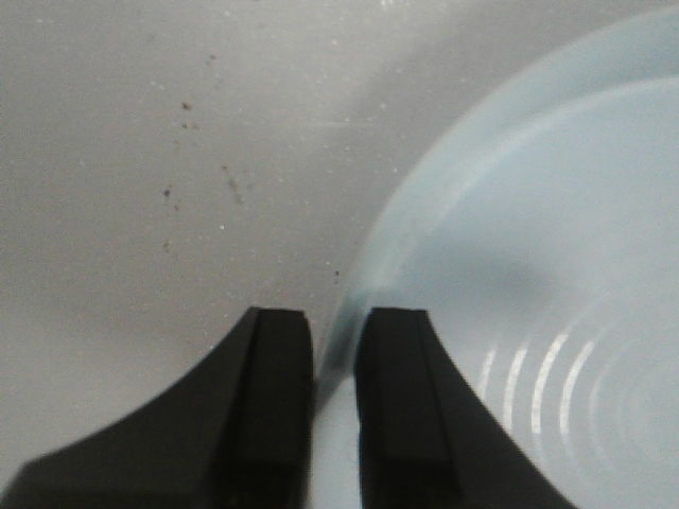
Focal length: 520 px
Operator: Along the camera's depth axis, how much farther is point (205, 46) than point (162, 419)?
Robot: 4.8 centimeters.
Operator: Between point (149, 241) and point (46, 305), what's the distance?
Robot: 3.1 centimeters.
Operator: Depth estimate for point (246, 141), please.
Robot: 12.4 centimeters.
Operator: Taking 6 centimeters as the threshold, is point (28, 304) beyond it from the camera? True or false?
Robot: True.
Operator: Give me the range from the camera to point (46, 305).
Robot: 13.0 centimeters.
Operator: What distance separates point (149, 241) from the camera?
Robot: 12.7 centimeters.
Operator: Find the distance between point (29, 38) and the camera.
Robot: 12.1 centimeters.
